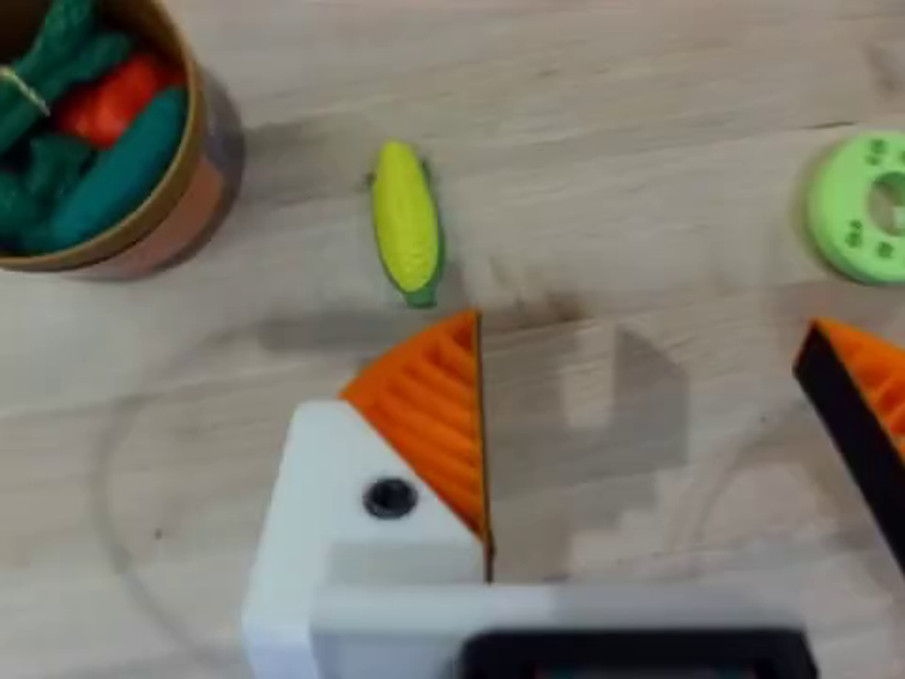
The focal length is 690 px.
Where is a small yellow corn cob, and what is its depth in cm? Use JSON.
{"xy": [406, 215], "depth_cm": 37.2}
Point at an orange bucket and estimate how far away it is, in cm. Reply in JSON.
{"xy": [144, 225], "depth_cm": 31.0}
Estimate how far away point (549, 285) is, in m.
0.411
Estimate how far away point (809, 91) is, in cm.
45.8
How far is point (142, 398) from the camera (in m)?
0.375
